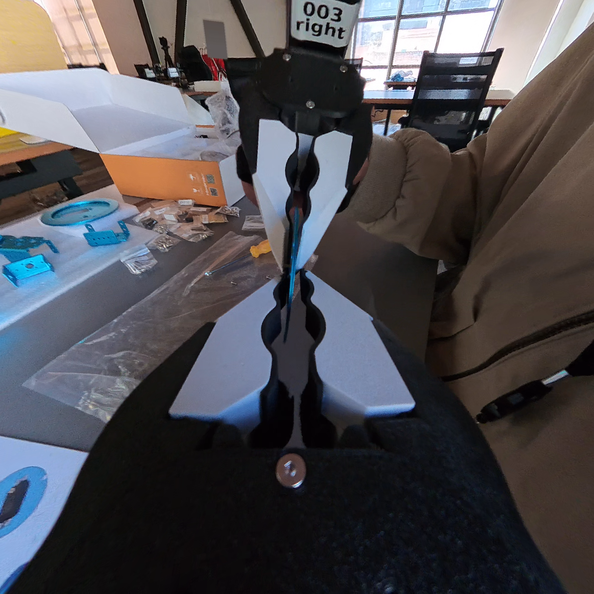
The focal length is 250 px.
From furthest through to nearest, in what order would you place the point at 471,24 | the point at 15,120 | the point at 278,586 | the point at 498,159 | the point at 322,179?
1. the point at 471,24
2. the point at 15,120
3. the point at 498,159
4. the point at 322,179
5. the point at 278,586

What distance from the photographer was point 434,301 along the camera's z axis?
0.328m

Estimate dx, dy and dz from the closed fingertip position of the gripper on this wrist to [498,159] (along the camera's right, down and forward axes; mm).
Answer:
(216, -132, 114)

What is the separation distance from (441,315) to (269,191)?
0.847 feet

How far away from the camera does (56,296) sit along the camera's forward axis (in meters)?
0.322

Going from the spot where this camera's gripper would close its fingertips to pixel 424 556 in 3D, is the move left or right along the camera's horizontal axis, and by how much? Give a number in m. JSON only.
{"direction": "right", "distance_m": 0.020}

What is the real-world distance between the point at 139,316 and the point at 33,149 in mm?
1113

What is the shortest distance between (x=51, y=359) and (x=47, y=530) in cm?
15.6

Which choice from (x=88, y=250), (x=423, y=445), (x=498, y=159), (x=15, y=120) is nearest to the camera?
(x=423, y=445)

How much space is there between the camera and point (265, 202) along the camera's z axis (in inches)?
6.03

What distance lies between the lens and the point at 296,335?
0.269 metres

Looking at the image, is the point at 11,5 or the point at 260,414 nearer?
the point at 260,414

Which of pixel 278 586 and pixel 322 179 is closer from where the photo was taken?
pixel 278 586

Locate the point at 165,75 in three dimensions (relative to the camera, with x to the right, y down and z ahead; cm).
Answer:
(-230.1, -385.4, 434.5)

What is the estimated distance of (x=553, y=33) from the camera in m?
3.756

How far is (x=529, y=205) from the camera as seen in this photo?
0.202 metres

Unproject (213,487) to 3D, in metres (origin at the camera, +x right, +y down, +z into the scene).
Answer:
(-0.016, 0.036, 0.047)

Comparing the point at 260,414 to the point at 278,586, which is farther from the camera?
the point at 260,414

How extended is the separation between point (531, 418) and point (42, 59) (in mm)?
1620

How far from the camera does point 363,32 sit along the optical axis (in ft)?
15.247

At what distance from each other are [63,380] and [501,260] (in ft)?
1.357

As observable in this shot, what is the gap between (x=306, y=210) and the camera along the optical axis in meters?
0.152

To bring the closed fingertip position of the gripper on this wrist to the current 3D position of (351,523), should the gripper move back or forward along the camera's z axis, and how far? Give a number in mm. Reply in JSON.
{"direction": "back", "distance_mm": 110}

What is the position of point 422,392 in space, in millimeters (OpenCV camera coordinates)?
(35, 27, 69)

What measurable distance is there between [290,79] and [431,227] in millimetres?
235

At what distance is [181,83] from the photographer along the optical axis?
385.9 centimetres

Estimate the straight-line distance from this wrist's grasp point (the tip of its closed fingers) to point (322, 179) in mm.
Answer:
62
